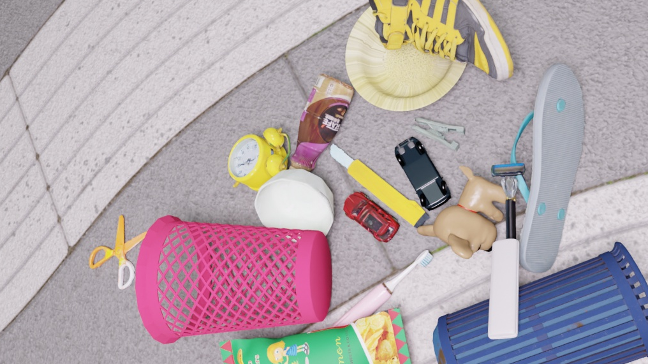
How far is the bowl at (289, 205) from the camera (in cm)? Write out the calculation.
Edge pixels: (254, 201), (333, 201)
Actual size across the line of sight ≈ 11.6 cm
Size in pixels = 333 - 254 = 79 px
Focal length ≈ 590 px
Distance from the camera = focal length * actual size / size in pixels = 590 * 11.6 / 79 = 86.6 cm
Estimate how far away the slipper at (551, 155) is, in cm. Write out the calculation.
Edge pixels: (565, 65), (543, 272)
Actual size across the line of sight ≈ 27.4 cm
Size in pixels = sqrt((565 - 543)^2 + (272 - 65)^2) = 208 px
Distance from the camera = focal length * actual size / size in pixels = 590 * 27.4 / 208 = 77.7 cm
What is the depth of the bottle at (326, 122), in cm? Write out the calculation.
Edge pixels: (337, 79), (300, 168)
Actual size across the line of sight ≈ 14.6 cm
Size in pixels = sqrt((337 - 300)^2 + (168 - 79)^2) = 96 px
Distance from the camera = focal length * actual size / size in pixels = 590 * 14.6 / 96 = 89.7 cm
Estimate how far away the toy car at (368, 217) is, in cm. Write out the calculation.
Edge pixels: (347, 197), (394, 235)
Actual size across the line of sight ≈ 8.8 cm
Size in pixels = sqrt((394 - 347)^2 + (235 - 197)^2) = 60 px
Distance from the camera = focal length * actual size / size in pixels = 590 * 8.8 / 60 = 86.5 cm
